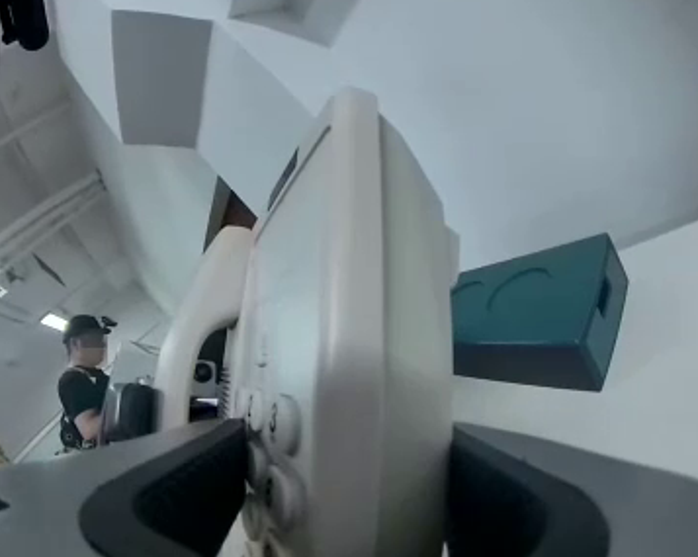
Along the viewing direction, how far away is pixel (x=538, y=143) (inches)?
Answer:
17.5
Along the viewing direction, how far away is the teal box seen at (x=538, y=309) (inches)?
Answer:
10.0
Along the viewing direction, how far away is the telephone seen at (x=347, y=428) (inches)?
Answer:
2.3
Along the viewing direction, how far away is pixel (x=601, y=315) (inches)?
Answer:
8.6
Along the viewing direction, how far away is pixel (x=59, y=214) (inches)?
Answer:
74.2
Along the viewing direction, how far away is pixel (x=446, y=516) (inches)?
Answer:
2.8
